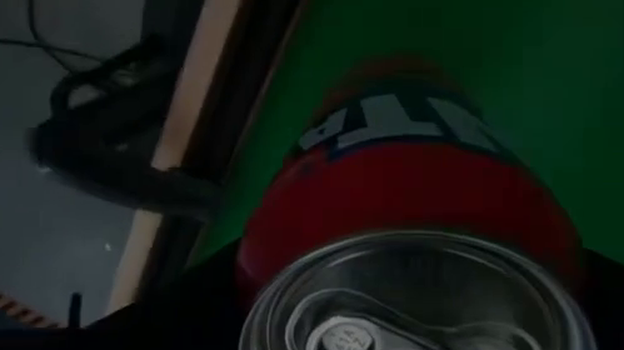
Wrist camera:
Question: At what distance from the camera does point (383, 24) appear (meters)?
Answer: 0.181 meters.

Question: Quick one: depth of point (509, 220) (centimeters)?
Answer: 6.2 centimeters.

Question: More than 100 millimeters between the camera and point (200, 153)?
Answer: Yes.

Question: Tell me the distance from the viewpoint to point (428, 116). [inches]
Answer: 3.2 inches.

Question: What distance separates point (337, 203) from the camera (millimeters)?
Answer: 67 millimeters.

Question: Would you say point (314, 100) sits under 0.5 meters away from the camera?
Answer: Yes.

